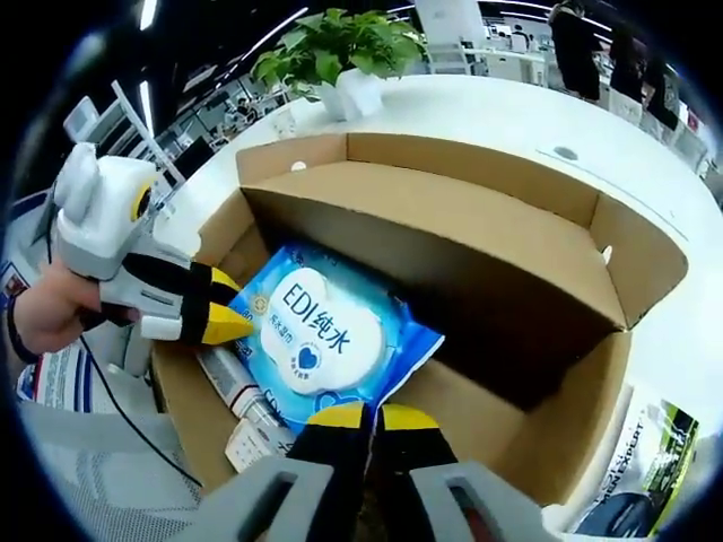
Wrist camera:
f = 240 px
Which has more distance from the camera: the spot at [504, 236] or the spot at [320, 323]?
The spot at [320, 323].

how far away is the pack at [322, 340] from the camera in this shot
14.4 cm.

Check which of the spot at [267, 297] and the spot at [490, 290] is farther from the camera.
The spot at [267, 297].

Estimate the real-world distance between the pack at [322, 340] and the spot at [490, 290].
10.1 cm.

Please give distance of the spot at [320, 323] from the spot at [504, 236].
11.8 cm.

How far is the spot at [508, 175] from where the picture was taken?
17.4 cm.

